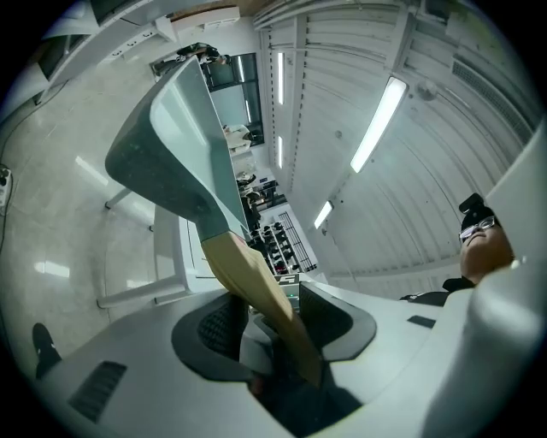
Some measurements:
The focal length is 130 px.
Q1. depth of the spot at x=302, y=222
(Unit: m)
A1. 4.72 meters

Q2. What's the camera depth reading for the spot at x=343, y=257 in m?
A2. 3.29 meters

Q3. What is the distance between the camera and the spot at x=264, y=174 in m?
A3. 5.31 meters

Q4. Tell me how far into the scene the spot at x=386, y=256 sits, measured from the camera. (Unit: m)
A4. 1.83 meters

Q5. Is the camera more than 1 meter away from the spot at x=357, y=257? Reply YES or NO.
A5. YES

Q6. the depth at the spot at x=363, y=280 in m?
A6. 2.36 meters

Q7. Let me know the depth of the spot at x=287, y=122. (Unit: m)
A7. 3.10 meters

